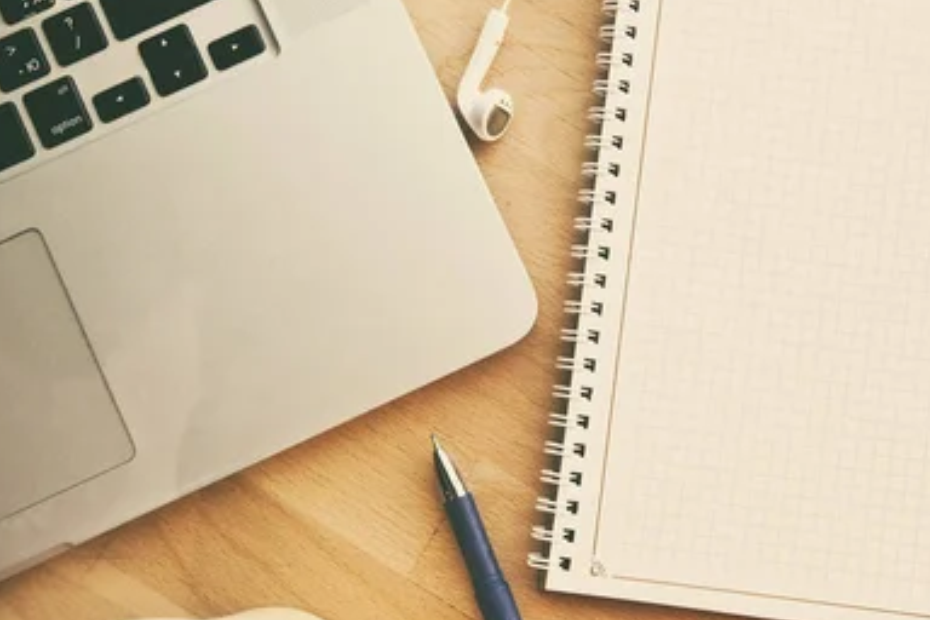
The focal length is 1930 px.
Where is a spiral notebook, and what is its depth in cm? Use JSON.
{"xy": [814, 286], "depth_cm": 60.1}
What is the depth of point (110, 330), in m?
0.58
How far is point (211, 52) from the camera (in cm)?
57.6
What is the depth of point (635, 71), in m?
0.61
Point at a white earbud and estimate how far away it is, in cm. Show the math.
Position in the image: (471, 90)
Edge pixels: (483, 139), (495, 8)
Span in the image = √((495 − 483)² + (139 − 8)²) = 132 px
Real span ≈ 4.1 cm
Depth = focal length × real span / span in the image = 1930 × 4.1 / 132 = 59.9 cm
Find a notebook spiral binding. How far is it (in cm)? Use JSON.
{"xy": [592, 262], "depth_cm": 60.2}
